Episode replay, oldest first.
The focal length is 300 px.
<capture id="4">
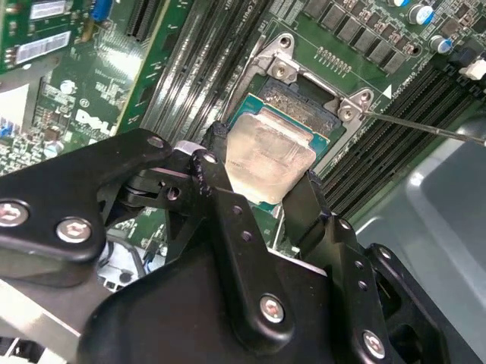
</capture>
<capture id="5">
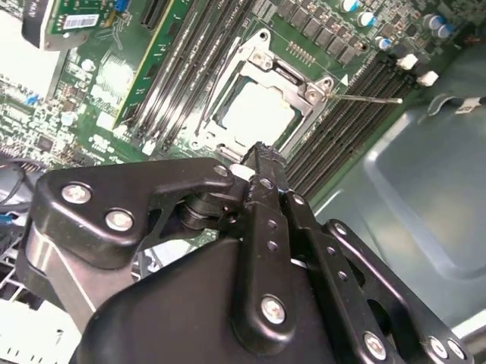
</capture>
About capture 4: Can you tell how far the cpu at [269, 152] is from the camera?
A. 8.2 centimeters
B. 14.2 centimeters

B

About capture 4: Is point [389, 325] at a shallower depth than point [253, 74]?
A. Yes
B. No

A

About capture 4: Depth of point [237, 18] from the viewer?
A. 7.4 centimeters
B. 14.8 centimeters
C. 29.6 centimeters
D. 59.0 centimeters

B

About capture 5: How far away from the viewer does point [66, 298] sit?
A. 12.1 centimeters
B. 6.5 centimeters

B

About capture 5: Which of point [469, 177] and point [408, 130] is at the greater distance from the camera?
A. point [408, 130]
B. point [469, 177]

A

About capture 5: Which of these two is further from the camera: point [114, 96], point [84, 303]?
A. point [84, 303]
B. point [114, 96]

B

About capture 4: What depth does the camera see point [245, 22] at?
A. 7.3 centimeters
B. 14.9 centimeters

B

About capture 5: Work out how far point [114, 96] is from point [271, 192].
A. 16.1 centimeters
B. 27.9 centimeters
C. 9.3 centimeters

A

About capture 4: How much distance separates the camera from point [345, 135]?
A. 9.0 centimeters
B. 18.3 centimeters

B

